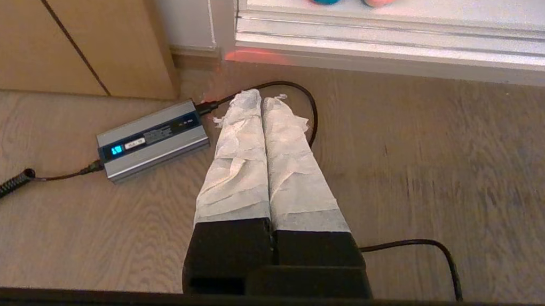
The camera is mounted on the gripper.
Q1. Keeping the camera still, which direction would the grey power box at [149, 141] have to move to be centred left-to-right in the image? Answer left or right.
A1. right

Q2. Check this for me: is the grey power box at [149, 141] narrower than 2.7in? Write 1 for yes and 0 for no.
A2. 0

